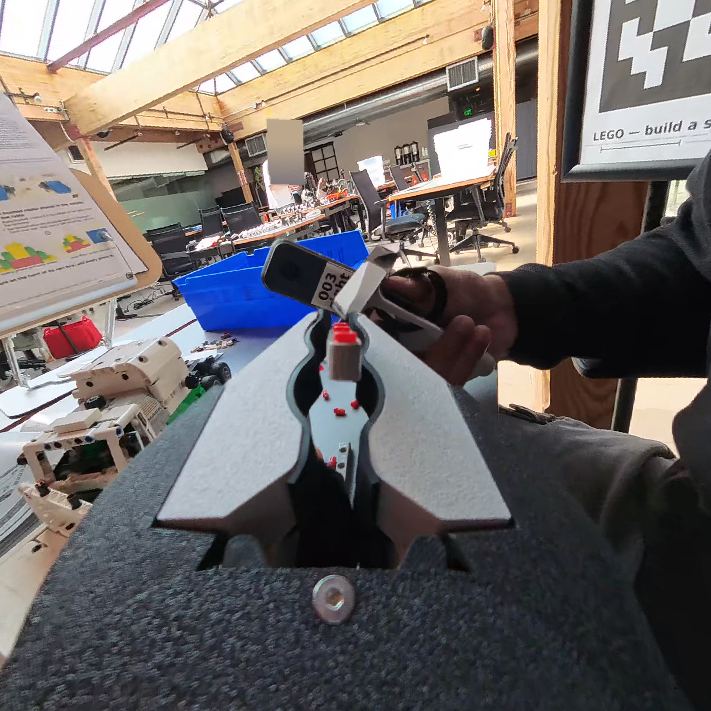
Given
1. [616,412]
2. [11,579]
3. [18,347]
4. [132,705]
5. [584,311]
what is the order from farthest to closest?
[18,347] → [616,412] → [584,311] → [11,579] → [132,705]

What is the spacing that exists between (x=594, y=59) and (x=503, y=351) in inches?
19.54

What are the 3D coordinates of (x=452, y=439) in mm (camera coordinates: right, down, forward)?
(22, 19, 81)

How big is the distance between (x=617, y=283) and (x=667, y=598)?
23.4 cm

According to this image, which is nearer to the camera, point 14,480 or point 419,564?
point 419,564

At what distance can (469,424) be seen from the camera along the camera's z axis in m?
0.086

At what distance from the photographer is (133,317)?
4.535 m

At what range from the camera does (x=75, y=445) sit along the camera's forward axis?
23.2cm

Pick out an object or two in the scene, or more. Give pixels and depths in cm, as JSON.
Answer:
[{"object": "blue bin", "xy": [238, 295], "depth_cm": 56.7}, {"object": "stand", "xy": [12, 208], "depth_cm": 48.7}, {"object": "partly built white lego vehicle", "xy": [126, 380], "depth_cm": 27.6}]

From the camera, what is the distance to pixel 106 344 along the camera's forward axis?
633 millimetres

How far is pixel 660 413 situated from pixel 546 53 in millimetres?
1148

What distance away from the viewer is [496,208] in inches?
122.21

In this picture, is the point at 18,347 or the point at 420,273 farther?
the point at 18,347

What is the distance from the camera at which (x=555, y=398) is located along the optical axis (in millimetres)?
884

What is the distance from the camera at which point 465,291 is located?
10.78 inches

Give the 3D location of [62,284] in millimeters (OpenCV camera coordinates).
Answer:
(-422, -104, 487)

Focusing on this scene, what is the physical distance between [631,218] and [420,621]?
2.787 ft

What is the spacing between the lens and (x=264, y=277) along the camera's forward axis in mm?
291
